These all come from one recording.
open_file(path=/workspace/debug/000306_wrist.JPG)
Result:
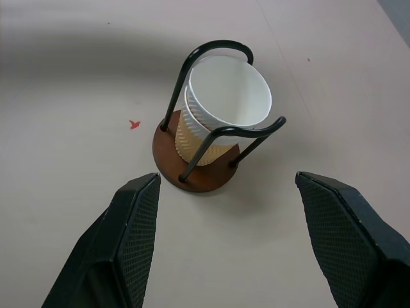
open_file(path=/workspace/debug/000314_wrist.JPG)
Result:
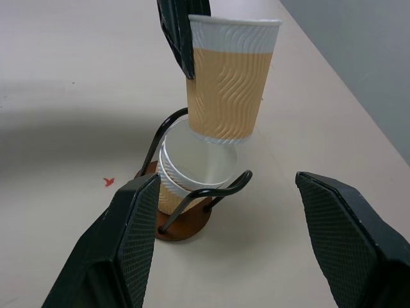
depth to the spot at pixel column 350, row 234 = 7 centimetres.
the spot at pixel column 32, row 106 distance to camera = 31 centimetres.
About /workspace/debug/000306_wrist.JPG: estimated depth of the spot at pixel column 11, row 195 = 23 centimetres.
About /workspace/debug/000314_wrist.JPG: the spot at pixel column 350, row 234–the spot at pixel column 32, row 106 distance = 36 centimetres.
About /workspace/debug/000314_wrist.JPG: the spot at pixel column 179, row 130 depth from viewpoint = 23 centimetres.
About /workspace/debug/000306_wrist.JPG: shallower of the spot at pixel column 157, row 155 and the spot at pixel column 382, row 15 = The spot at pixel column 157, row 155.
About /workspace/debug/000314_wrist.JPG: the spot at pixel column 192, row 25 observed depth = 16 centimetres.
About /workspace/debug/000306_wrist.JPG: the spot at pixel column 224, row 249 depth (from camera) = 26 centimetres.
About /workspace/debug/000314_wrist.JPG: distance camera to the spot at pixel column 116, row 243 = 6 centimetres.
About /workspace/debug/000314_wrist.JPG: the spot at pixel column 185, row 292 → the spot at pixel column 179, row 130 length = 17 centimetres.
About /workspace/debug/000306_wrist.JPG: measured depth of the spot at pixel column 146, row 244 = 8 centimetres.
